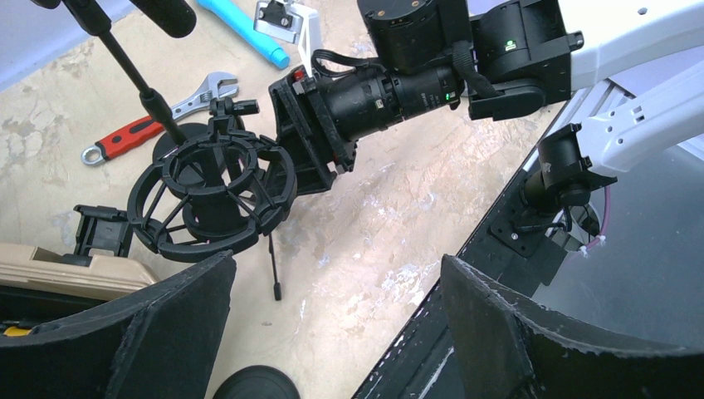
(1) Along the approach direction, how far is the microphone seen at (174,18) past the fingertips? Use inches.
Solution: Looks like 11.9 in.
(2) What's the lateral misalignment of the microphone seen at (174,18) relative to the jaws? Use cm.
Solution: That's 17.9 cm to the left.
